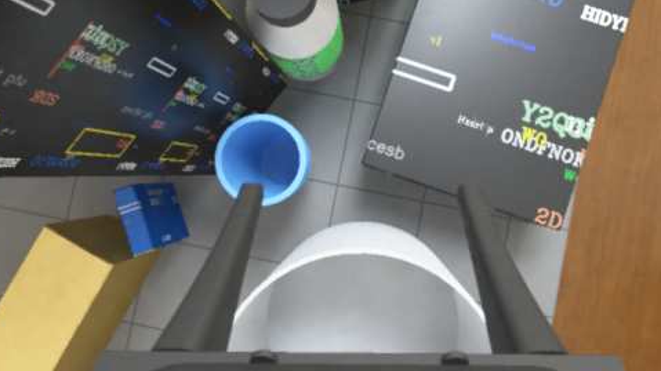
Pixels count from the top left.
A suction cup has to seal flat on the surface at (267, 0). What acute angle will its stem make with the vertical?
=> About 0°.
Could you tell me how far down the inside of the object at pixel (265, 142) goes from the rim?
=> About 65 mm.
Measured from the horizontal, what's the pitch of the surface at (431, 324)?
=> About 0°.
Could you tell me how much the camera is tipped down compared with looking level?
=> About 85°.
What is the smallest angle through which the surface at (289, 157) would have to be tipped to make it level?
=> About 0°.
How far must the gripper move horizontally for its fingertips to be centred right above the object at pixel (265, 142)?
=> About 53 mm.
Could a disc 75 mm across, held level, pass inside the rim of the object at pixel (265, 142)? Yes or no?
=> No.
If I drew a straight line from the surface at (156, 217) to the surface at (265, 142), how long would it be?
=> About 76 mm.
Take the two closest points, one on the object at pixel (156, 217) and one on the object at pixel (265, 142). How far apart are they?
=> About 49 mm.
